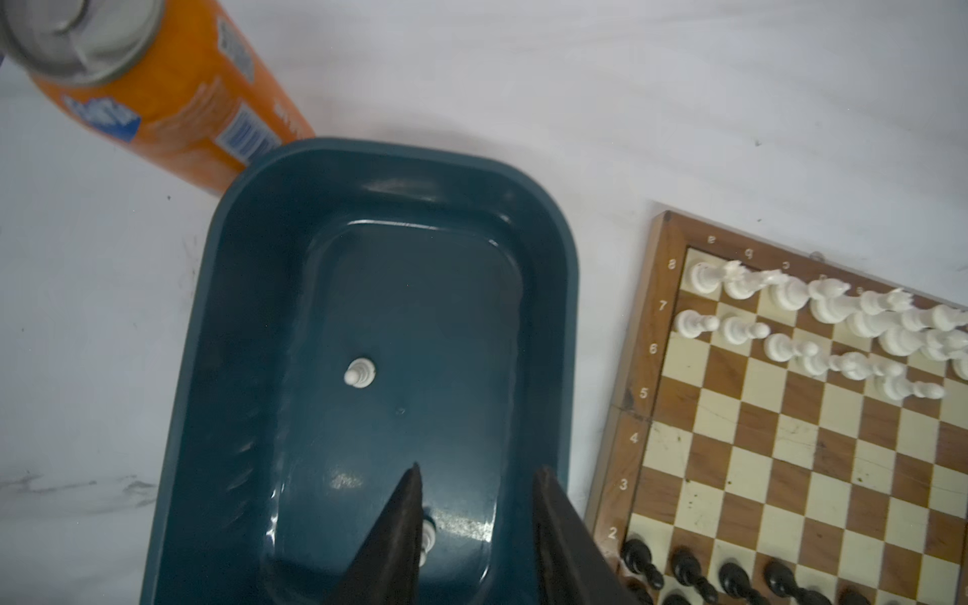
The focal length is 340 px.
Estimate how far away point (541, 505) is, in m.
0.083
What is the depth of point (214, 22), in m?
0.120
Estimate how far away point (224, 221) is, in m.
0.148
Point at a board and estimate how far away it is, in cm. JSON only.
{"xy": [649, 324], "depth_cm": 20.6}
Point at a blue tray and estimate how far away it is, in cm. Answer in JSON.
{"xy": [251, 314], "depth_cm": 17.2}
